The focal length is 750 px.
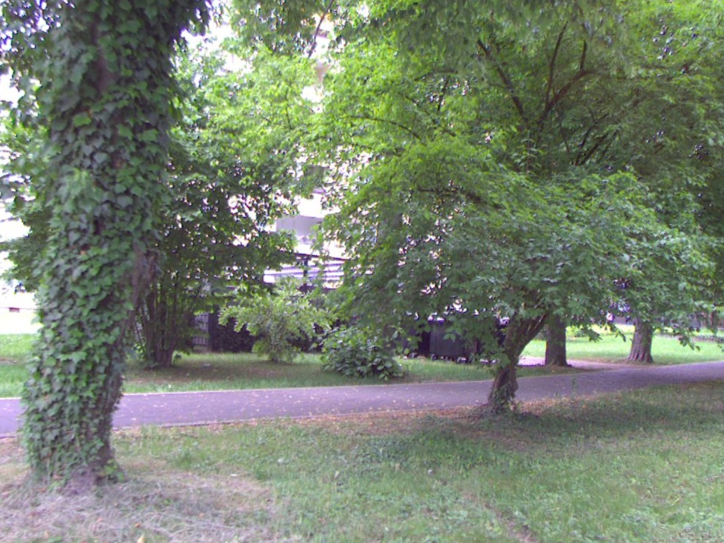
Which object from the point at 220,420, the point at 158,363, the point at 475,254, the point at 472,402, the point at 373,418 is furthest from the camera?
the point at 158,363

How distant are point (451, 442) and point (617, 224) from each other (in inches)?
100

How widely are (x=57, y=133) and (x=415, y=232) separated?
3.65 metres

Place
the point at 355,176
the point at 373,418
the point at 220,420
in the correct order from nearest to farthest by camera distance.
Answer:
1. the point at 355,176
2. the point at 220,420
3. the point at 373,418

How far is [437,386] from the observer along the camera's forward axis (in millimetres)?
13371

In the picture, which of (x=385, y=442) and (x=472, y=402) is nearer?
(x=385, y=442)

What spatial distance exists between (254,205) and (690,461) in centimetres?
1127

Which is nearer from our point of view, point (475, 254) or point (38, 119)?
point (38, 119)

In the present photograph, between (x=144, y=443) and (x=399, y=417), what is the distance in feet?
12.2

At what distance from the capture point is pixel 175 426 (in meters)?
7.67

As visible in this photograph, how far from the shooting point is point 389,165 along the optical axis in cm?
672

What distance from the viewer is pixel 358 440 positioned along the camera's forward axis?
744cm

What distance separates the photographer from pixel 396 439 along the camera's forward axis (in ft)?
24.8

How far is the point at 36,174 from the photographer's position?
13.4 ft

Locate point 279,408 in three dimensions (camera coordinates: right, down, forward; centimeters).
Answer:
(-106, 169, 948)

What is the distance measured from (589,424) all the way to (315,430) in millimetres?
3725

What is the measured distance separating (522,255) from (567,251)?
0.39m

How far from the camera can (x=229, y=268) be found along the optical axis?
16.8 m

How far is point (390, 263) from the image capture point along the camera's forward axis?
281 inches

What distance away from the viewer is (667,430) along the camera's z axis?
9.62 meters

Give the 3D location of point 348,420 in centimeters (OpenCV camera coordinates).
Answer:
(-17, 175, 915)

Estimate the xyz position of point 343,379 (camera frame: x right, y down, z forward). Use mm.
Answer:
(-361, 1978, 14282)

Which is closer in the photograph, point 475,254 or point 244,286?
point 475,254
